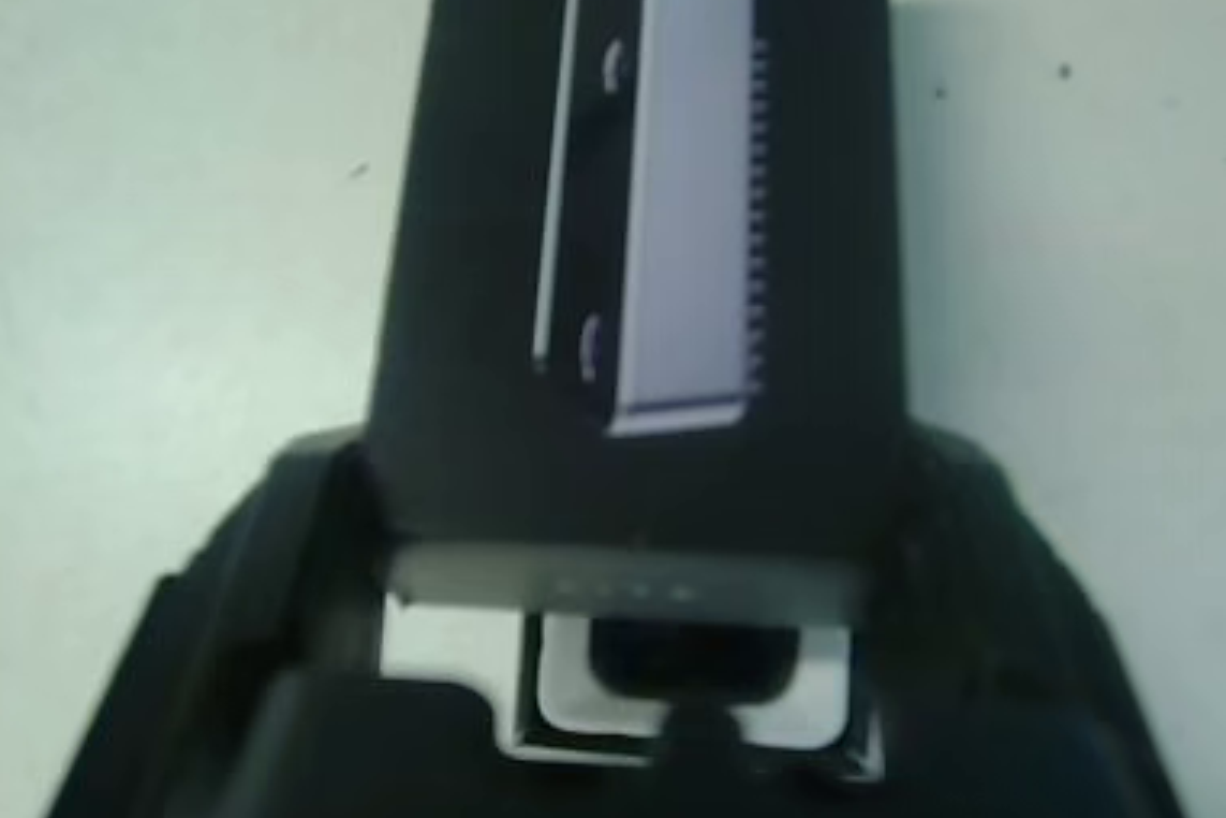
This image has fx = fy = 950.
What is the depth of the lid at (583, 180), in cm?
10.2
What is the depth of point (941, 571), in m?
0.084
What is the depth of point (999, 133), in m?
0.160
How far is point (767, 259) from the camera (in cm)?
9.9
